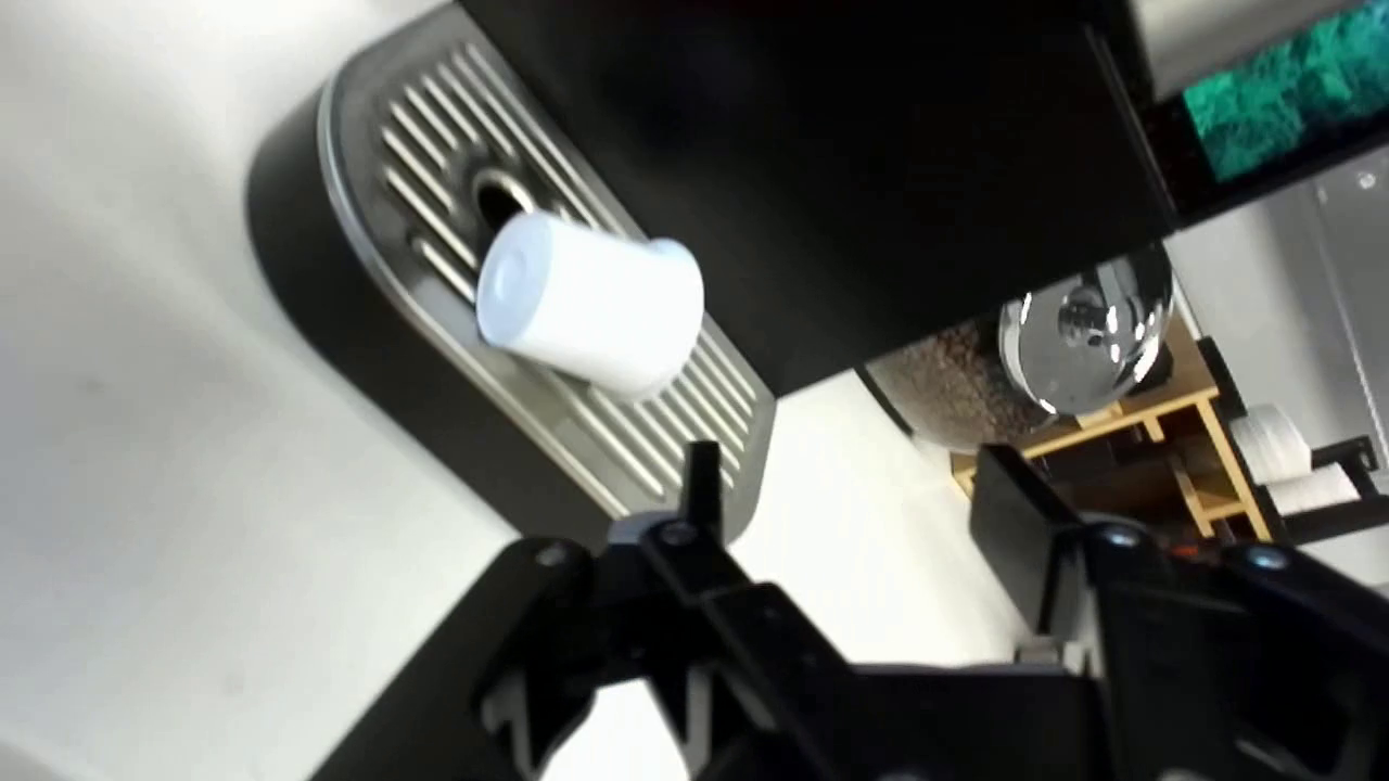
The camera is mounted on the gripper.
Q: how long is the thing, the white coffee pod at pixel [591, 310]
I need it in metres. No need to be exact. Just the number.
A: 0.06
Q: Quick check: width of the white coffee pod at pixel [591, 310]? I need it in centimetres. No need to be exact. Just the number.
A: 4
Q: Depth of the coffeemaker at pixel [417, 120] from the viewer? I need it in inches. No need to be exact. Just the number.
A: 9
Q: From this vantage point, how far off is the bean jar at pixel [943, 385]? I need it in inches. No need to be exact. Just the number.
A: 22
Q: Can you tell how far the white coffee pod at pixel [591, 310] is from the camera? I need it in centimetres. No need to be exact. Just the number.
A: 21
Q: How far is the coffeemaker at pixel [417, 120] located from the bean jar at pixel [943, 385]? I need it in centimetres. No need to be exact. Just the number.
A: 42
